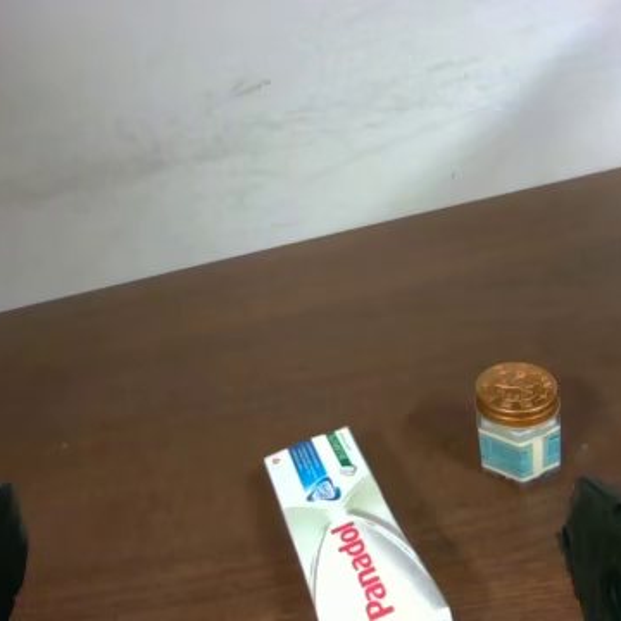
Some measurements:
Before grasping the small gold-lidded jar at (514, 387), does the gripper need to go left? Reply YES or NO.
NO
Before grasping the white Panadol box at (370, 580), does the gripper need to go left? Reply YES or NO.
NO
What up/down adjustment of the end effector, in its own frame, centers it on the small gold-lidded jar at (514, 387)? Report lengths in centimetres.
The up/down offset of the small gold-lidded jar at (514, 387) from the tool axis, in the end effector's frame, is 8.3 centimetres down.
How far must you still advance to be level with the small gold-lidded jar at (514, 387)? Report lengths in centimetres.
The small gold-lidded jar at (514, 387) is 16.2 centimetres ahead.
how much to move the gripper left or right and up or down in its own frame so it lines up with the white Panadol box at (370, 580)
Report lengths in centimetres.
The sideways and vertical offset from the gripper's axis to the white Panadol box at (370, 580) is 3.0 centimetres right and 13.1 centimetres down.
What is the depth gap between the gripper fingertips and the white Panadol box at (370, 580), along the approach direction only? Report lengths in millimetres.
The white Panadol box at (370, 580) is 90 millimetres ahead.
